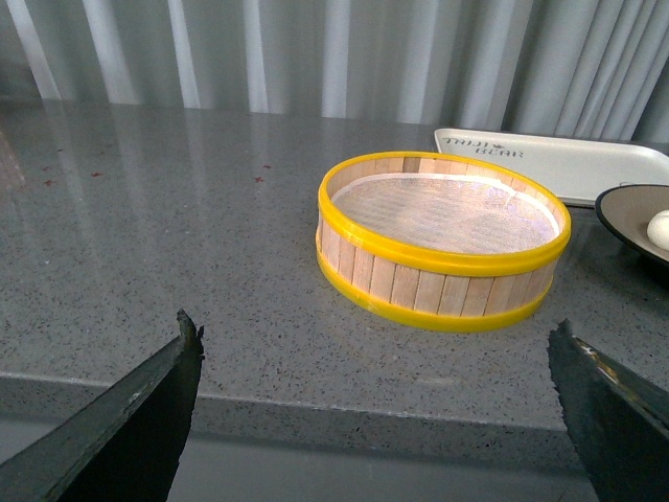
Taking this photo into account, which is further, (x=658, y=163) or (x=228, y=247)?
(x=658, y=163)

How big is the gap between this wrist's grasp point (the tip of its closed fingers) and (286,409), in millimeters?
175

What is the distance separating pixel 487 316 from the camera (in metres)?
0.309

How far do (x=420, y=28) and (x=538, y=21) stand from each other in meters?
0.200

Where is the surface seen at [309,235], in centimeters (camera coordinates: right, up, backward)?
(-2.5, 2.2, -42.5)

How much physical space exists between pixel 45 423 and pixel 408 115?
2.415 ft

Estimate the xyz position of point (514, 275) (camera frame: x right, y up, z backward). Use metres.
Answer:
(0.128, -0.013, -0.294)

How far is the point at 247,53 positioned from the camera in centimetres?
76.6

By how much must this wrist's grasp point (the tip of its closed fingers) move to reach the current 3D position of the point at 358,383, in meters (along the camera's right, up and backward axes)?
(0.007, -0.060, -0.168)

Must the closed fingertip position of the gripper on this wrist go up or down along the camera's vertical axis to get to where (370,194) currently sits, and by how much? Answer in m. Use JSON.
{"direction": "up", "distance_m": 0.088}

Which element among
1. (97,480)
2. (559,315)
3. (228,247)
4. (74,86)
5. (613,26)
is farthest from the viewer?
(74,86)

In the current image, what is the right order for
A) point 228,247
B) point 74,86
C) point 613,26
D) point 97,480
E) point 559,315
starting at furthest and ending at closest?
1. point 74,86
2. point 613,26
3. point 228,247
4. point 559,315
5. point 97,480

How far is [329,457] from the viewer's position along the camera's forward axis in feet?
0.889

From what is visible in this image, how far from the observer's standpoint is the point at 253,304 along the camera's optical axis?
0.330 meters

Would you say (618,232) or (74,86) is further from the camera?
(74,86)

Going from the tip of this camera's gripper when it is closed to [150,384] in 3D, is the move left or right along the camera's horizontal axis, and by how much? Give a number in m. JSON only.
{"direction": "left", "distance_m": 0.043}

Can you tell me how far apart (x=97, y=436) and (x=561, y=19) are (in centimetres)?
85.3

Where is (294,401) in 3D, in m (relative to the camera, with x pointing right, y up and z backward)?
(-0.024, -0.088, -0.255)

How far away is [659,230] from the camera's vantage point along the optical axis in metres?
0.390

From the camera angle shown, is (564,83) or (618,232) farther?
(564,83)

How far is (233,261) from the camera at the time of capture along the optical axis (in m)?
0.380

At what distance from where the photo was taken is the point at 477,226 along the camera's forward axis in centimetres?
40.0

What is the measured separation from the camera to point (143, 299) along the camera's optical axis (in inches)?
12.95

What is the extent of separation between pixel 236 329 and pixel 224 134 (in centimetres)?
49.2

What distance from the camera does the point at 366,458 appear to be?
26.9 cm

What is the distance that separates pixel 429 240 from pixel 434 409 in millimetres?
161

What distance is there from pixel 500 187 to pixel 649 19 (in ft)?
1.669
